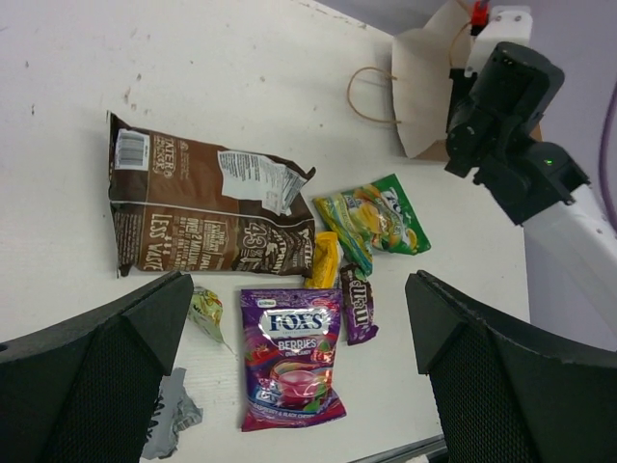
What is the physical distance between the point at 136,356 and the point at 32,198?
1.183 ft

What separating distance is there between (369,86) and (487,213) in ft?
1.183

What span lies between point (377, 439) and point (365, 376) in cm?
9.6

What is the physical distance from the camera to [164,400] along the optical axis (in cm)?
39.0

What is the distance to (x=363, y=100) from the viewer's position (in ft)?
2.043

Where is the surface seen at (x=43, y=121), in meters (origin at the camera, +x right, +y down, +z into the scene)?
(-0.281, -0.117, 0.385)

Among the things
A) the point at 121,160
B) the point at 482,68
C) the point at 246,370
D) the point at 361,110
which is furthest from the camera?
the point at 361,110

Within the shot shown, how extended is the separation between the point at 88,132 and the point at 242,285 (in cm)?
24.6

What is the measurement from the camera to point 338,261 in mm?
522

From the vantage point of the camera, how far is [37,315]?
0.364 metres

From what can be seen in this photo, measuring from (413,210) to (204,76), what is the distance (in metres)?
0.359

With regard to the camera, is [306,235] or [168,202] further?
[306,235]

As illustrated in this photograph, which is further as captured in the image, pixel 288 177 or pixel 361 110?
pixel 361 110

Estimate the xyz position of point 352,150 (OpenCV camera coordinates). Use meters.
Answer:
(0.060, -0.133, 0.598)

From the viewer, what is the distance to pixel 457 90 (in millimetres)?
463

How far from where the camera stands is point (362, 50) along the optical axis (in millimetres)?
635

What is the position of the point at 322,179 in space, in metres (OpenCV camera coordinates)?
(0.012, -0.081, 0.560)

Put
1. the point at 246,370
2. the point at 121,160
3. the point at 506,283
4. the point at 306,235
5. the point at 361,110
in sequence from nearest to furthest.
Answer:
1. the point at 121,160
2. the point at 246,370
3. the point at 306,235
4. the point at 361,110
5. the point at 506,283

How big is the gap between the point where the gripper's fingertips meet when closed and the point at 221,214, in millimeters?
282

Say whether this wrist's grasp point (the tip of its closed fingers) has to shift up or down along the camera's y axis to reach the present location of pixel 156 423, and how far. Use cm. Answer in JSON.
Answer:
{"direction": "down", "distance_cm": 16.5}

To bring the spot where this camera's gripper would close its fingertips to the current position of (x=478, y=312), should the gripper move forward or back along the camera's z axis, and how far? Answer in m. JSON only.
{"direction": "back", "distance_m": 0.051}

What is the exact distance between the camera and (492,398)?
7.9 centimetres

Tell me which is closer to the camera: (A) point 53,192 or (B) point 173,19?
(A) point 53,192

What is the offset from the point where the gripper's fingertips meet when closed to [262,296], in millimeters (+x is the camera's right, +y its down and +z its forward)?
(-57, 54, 325)

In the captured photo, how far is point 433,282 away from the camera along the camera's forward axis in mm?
125

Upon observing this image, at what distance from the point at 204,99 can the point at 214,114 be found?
2.1 centimetres

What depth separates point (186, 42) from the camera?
475 mm
